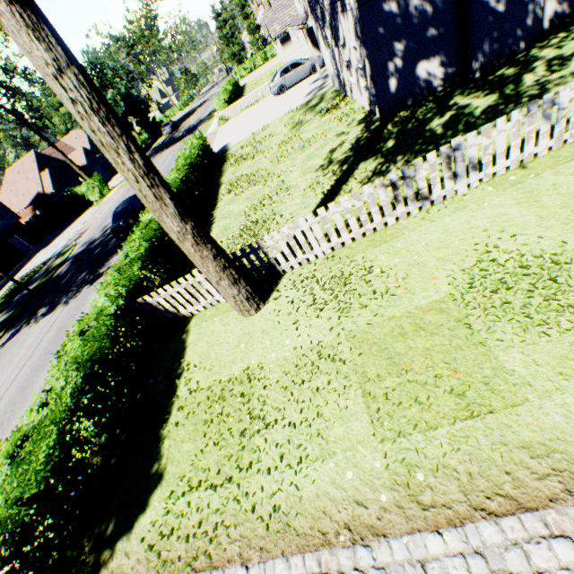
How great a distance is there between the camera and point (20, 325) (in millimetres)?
16062

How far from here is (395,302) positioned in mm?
5473

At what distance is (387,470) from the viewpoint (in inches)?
150

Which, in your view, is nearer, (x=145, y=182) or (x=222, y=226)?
(x=145, y=182)

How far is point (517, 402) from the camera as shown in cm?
364

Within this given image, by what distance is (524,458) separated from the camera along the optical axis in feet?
10.8

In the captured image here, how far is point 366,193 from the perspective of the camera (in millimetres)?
6309

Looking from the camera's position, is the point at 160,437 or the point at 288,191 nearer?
the point at 160,437

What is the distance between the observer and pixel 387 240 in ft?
21.9

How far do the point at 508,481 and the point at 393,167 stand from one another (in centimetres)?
791

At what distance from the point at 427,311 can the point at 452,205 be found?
2.95 meters

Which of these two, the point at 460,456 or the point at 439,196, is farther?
the point at 439,196

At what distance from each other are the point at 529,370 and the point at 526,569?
211cm

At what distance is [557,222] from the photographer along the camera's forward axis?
500 centimetres

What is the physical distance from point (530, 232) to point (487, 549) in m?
4.82

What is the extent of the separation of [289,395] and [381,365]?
173 cm

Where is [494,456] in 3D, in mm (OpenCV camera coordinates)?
(2461, 2015, 3402)

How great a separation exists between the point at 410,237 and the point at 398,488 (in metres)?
4.80

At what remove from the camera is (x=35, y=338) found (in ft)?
44.1

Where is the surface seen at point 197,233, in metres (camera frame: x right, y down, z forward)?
(-1.78, -1.07, 5.73)

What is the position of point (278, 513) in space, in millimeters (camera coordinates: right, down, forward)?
(-121, 3206, 4062)

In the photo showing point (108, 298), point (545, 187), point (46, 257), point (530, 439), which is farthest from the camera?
point (46, 257)

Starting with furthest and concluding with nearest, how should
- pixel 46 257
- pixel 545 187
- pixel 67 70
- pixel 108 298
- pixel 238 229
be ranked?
pixel 46 257 > pixel 238 229 > pixel 108 298 > pixel 545 187 > pixel 67 70
